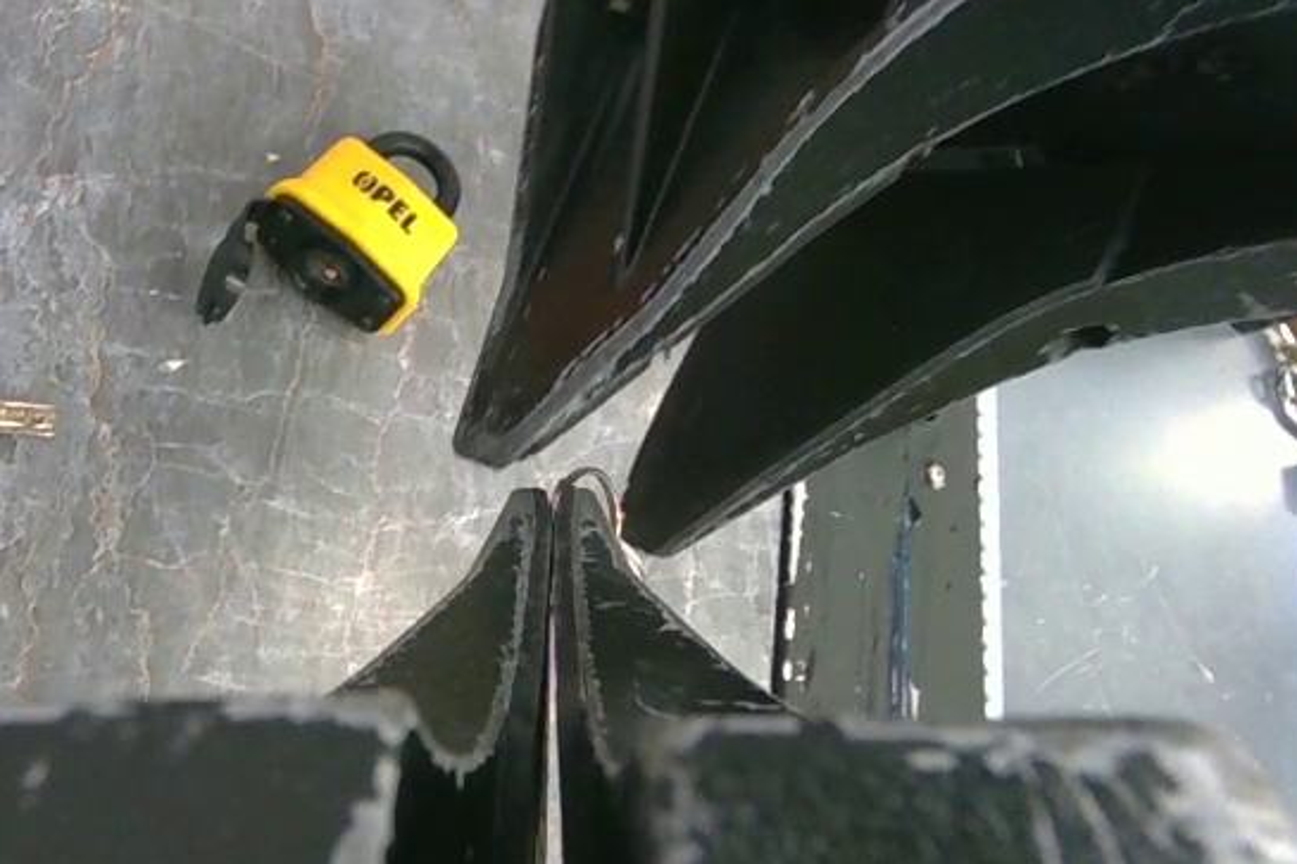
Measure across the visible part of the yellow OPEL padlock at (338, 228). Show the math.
Physical size ≈ 6.1 cm
Edge pixels: (236, 223), (455, 235)
Apparent size = √((455 − 236)² + (235 − 223)²) = 219 px
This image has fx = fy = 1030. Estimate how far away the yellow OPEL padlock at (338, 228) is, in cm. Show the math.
Distance from the camera = focal length × physical size ÷ apparent size = 1030 × 6.1 ÷ 219 = 28.7 cm
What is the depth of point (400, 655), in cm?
8.8
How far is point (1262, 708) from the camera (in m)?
0.563
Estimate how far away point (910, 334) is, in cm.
15.8
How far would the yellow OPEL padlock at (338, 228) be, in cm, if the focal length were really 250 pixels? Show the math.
Distance from the camera = focal length × physical size ÷ apparent size = 250 × 6.1 ÷ 219 = 7.0 cm
